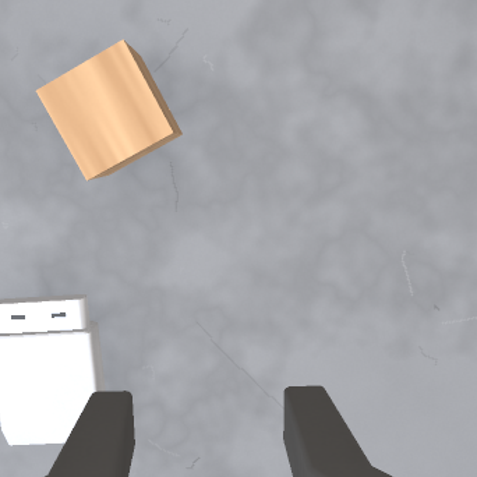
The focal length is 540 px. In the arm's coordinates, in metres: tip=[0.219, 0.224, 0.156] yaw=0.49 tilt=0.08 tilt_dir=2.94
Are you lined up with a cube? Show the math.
Cube: pixel (109, 110)
Spot straight below the gripper: (219, 305)
Error right in the picture ≈ -0.029 m
Error up in the picture ≈ 0.065 m
Picture right, in the arm's axes = (cos(yaw), sin(yaw)) = (cos(0.49), sin(0.49)) = (0.882, 0.471)
Picture up, in the arm's axes = (-sin(yaw), cos(yaw)) = (-0.471, 0.882)
Move = error right × picture right + error up × picture up = -0.029 × (0.882, 0.471) + 0.065 × (-0.471, 0.882) = (-0.056, 0.044) m
New position = tip + move = (0.219, 0.224) + (-0.056, 0.044) = (0.163, 0.268) m
Distance to move = √((-0.056)² + 0.044²) = 0.071 m
Lined up (within 0.02 m)? 0.071 ≥ 0.02, so no
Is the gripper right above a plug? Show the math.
Plug: pixel (43, 366)
Spot straight below the gripper: (219, 305)
Error right in the picture ≈ -0.059 m
Error up in the picture ≈ -0.017 m
Picture right, in the arm's axes = (cos(yaw), sin(yaw)) = (cos(0.49), sin(0.49)) = (0.882, 0.471)
Picture up, in the arm's axes = (-sin(yaw), cos(yaw)) = (-0.471, 0.882)
Move = error right × picture right + error up × picture up = -0.059 × (0.882, 0.471) + (-0.017) × (-0.471, 0.882) = (-0.044, -0.043) m
New position = tip + move = (0.219, 0.224) + (-0.044, -0.043) = (0.175, 0.181) m
Distance to move = √((-0.044)² + (-0.043)²) = 0.062 m
Lined up (within 0.02 m)? 0.062 ≥ 0.02, so no
